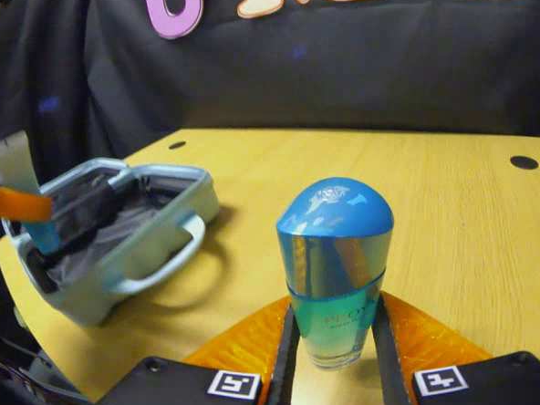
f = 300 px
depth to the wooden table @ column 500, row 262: 10.5 in
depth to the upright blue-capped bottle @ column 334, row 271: 3.7 in
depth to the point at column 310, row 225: 3.6 in
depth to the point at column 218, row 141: 31.4 in
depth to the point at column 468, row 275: 10.7 in
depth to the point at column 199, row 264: 15.6 in
